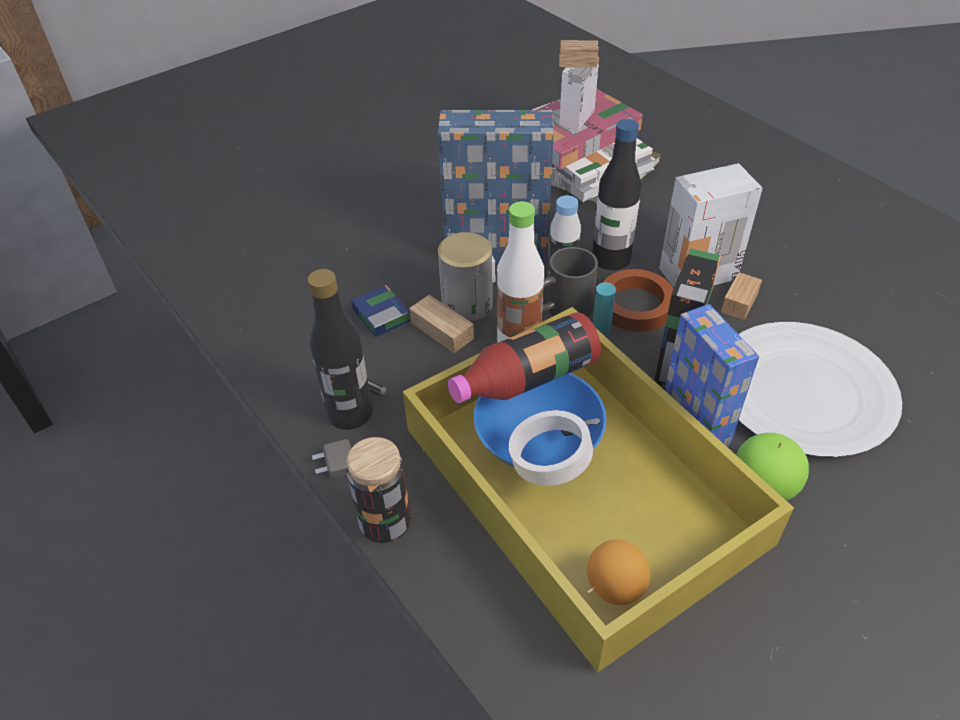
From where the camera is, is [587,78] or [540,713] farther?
[587,78]

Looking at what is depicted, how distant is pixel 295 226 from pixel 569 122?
0.483m

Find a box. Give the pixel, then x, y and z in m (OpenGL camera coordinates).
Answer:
[495, 172], at (0.022, 0.262, -1.159)

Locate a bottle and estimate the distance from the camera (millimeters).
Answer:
(338, 356), 965 millimeters

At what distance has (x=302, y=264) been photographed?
128.9 cm

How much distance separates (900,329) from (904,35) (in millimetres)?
2736

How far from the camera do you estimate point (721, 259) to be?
1200 mm

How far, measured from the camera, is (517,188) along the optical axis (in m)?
1.177

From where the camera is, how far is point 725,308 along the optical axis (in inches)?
46.80

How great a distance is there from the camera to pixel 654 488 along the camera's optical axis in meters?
0.989

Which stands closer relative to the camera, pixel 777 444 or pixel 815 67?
pixel 777 444

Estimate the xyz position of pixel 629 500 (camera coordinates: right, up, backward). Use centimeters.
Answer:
(17.6, -16.5, -97.8)

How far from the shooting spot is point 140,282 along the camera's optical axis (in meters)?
2.391

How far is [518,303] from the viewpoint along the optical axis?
3.493ft

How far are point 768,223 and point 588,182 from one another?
0.296m

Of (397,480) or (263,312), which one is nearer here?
(397,480)

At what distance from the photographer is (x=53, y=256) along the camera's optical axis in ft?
7.149

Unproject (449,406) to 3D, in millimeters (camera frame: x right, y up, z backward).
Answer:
(-39, -60, -1063)

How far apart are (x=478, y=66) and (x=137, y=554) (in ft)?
4.132
